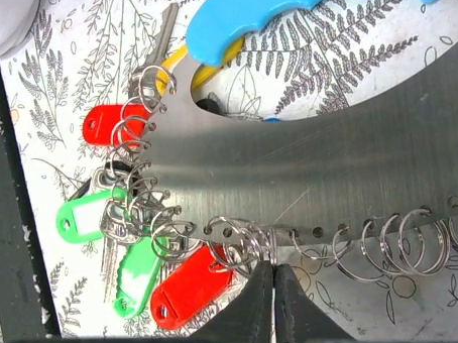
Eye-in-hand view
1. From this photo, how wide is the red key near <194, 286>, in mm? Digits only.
22
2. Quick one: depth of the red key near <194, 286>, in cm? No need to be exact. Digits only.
17
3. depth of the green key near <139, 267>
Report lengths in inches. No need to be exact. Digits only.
7
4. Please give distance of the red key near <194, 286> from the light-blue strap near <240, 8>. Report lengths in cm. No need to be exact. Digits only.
12
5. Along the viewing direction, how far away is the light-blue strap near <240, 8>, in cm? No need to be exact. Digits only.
17
